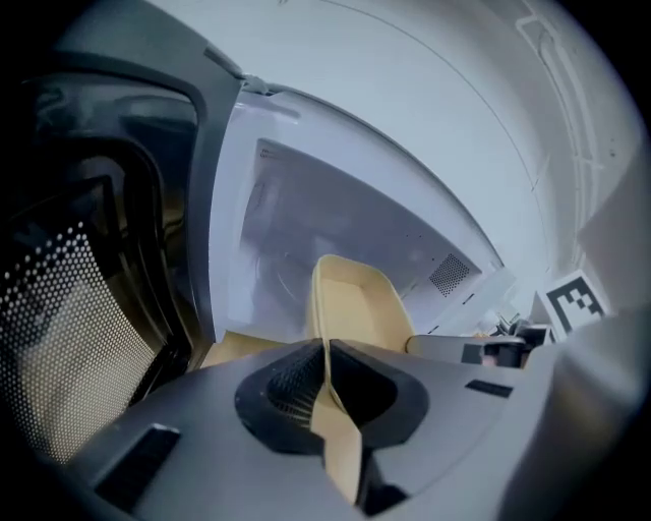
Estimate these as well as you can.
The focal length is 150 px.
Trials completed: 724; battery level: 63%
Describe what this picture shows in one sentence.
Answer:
A gripper holds a pale yellow tray-like container in front of an open white microwave, with the perforated door on the left.
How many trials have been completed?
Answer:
724 trials
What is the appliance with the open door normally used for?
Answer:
Heating food
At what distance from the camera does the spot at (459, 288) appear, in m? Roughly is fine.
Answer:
0.19
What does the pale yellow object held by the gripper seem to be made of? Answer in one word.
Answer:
Plastic
